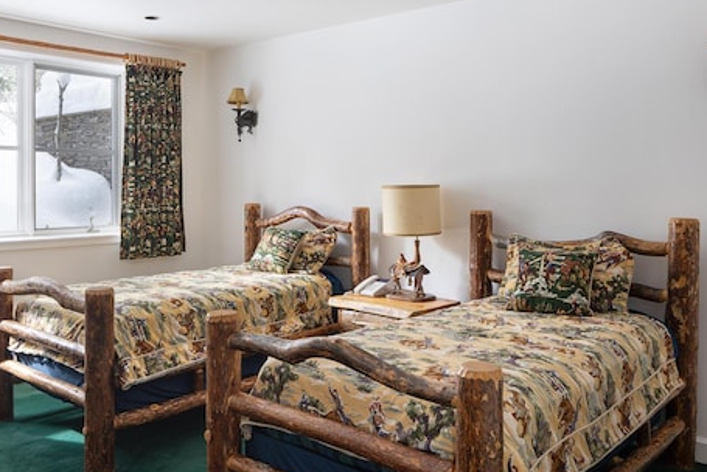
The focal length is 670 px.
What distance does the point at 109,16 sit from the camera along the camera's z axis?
434 cm

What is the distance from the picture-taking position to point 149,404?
324cm

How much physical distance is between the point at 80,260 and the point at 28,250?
15.5 inches

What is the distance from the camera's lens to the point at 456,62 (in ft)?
13.7

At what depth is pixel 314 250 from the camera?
4.62 metres

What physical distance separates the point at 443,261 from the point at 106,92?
2.93 m

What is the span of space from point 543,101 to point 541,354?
1788 mm

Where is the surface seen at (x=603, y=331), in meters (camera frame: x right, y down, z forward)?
(1.03, 0.40, 2.89)

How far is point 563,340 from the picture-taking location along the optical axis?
8.97 ft

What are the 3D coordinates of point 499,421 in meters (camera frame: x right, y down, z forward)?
(0.37, 0.47, 1.77)

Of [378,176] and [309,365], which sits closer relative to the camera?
[309,365]

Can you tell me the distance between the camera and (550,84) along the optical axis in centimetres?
378

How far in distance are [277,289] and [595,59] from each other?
7.12 feet

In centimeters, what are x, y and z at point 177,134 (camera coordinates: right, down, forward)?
(-141, -82, 533)

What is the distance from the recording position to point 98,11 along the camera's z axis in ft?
13.8

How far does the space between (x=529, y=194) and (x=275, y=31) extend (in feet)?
7.41

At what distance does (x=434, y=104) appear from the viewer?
4273 millimetres

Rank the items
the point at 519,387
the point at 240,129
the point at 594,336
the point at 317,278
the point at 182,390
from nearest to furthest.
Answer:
the point at 519,387 → the point at 594,336 → the point at 182,390 → the point at 317,278 → the point at 240,129

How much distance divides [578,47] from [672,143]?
71cm

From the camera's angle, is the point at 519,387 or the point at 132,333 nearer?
the point at 519,387

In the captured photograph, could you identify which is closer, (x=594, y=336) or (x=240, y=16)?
(x=594, y=336)

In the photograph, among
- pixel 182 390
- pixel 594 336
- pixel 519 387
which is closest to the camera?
pixel 519 387

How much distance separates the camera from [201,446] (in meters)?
3.34
